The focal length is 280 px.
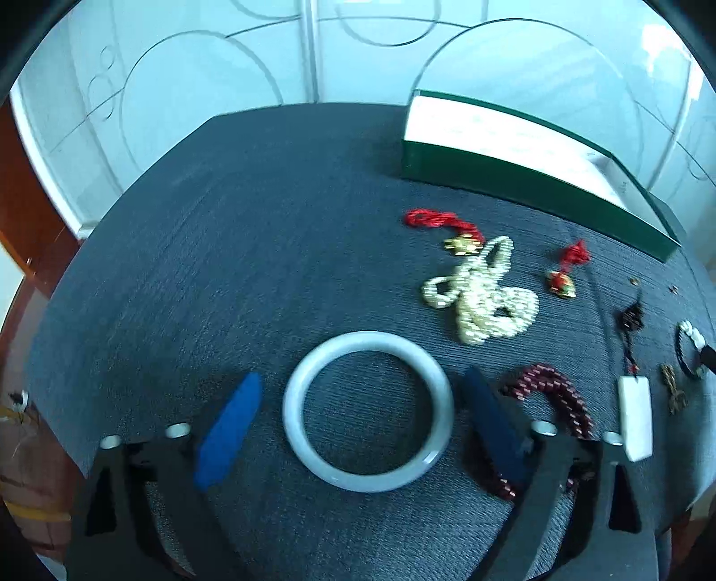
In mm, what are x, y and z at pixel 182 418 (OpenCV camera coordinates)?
(-89, 60, 106)

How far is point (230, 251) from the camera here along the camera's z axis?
16.6 cm

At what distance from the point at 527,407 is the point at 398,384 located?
6.5 cm

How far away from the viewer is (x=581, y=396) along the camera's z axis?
10.5cm

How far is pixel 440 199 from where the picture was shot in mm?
191

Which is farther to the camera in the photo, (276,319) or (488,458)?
(276,319)

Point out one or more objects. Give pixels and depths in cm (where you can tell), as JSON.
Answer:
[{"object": "pale jade bangle", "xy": [368, 411]}, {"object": "grey cushion", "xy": [224, 250], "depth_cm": 16.7}]

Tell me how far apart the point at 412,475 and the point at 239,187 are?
243 mm

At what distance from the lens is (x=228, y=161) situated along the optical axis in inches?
9.65

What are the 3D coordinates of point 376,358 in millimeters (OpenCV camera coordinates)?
(7, 27, 125)

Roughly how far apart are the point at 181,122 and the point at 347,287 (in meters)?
0.609

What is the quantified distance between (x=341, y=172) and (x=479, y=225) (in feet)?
0.396

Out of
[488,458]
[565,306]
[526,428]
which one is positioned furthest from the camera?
[565,306]

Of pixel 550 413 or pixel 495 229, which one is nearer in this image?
pixel 550 413

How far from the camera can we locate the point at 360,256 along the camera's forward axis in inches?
6.28

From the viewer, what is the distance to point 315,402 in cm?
11.4

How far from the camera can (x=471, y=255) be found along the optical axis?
0.159m

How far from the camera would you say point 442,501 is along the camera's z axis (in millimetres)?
86
